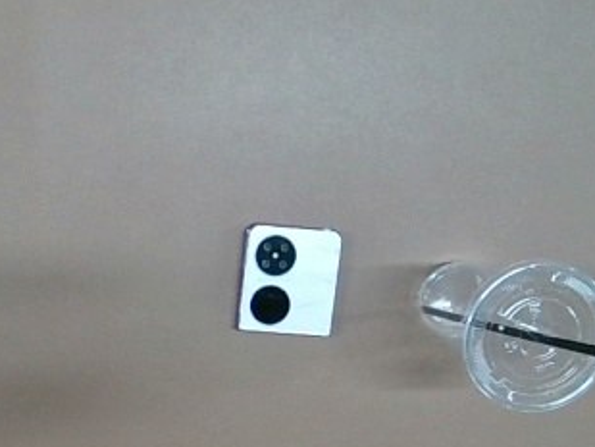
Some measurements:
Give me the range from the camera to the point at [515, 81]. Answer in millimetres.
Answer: Around 624mm.
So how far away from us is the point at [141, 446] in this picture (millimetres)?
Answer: Around 596mm.
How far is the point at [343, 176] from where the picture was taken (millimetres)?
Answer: Around 607mm.
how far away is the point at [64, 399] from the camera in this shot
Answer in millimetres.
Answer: Around 582mm.
